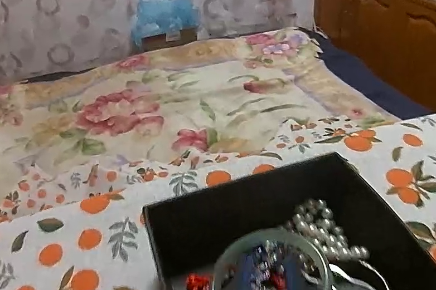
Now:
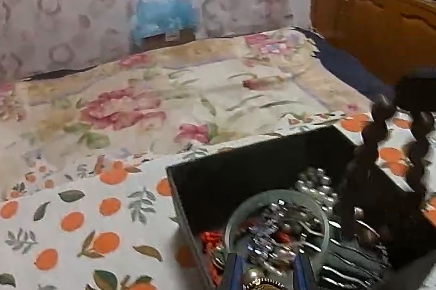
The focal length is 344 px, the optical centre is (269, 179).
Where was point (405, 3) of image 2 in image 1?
[411, 2]
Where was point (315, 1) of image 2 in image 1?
[319, 0]
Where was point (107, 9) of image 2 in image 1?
[107, 8]
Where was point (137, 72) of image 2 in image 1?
[135, 74]
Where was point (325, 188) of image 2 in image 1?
[326, 223]
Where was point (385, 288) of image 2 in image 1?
out of view
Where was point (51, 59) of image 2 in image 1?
[49, 59]
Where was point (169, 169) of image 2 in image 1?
[146, 209]
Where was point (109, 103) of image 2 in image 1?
[106, 107]
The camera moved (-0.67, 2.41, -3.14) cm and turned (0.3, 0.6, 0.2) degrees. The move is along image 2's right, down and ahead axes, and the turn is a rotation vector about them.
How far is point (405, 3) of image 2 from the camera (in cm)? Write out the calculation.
In image 1: (411, 2)
Lens distortion: too large to triangulate
Depth ≈ 140.4 cm
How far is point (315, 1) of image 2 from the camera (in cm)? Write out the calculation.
In image 1: (319, 0)
Lens distortion: too large to triangulate
Depth ≈ 205.8 cm
